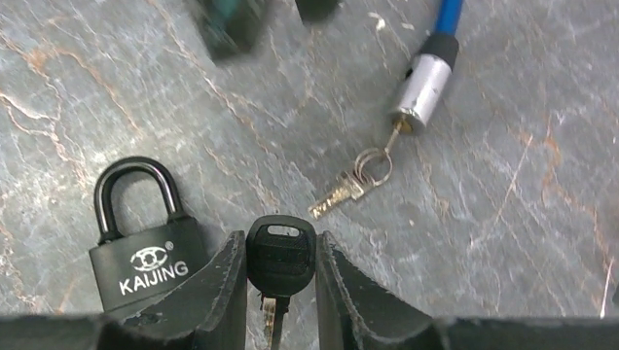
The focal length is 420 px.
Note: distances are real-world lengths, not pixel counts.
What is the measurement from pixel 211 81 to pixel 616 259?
10.47 inches

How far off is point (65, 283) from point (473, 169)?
0.24 m

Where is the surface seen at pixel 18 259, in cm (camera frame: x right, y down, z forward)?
(-14.8, 4.3, 20.4)

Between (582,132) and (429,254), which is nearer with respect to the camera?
(429,254)

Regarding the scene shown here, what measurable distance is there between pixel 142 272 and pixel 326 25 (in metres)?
0.17

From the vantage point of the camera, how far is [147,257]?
0.626ft

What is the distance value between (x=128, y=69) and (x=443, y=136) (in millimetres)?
186

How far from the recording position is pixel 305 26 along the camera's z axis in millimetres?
255

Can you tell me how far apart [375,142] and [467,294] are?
102mm

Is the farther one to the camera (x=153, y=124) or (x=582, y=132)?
(x=582, y=132)

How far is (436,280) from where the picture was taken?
240 millimetres

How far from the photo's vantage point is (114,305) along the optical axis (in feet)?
0.61

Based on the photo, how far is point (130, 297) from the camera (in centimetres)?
18.6

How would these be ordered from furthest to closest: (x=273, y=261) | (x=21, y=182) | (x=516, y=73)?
(x=516, y=73), (x=21, y=182), (x=273, y=261)

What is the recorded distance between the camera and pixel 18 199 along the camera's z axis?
209 mm

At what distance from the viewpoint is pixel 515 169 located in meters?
0.26

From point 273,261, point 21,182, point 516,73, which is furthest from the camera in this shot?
point 516,73

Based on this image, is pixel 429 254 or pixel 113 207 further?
pixel 429 254

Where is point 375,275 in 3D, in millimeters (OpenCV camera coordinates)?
(36, 56, 235)

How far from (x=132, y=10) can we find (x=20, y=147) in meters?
0.10

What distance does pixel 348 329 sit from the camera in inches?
2.69

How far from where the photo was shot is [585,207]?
10.46 inches

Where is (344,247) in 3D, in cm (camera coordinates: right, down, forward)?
(1.9, 4.1, 23.4)
